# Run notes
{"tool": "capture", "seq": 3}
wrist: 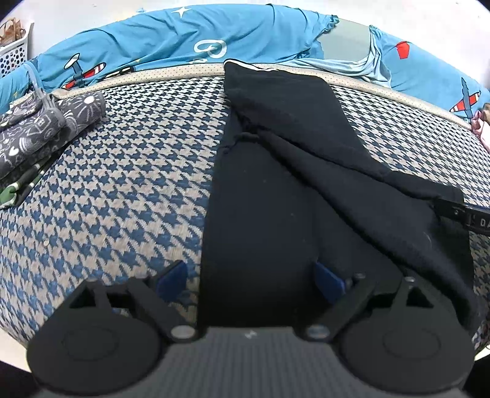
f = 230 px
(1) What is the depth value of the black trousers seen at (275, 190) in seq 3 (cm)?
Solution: 20.6 centimeters
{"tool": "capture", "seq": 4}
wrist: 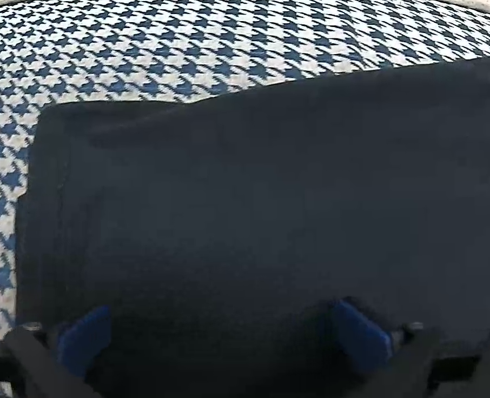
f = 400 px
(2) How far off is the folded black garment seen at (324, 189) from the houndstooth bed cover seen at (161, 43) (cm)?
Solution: 19.4 centimeters
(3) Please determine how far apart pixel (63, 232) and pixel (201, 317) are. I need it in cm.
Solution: 7.9 centimeters
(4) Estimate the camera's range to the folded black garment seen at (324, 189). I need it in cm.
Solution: 19.5 centimeters
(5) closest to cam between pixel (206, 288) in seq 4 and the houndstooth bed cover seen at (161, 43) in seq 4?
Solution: Pixel (206, 288) in seq 4
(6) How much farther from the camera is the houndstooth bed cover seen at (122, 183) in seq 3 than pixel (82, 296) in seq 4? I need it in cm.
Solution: 5.2 centimeters
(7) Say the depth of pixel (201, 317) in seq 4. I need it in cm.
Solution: 16.1 centimeters
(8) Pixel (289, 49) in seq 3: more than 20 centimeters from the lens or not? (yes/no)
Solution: Yes
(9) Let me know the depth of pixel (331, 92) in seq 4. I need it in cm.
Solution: 22.8 centimeters
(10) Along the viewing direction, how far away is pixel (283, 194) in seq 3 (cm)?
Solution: 20.3 centimeters
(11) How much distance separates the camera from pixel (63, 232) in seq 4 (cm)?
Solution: 18.0 centimeters
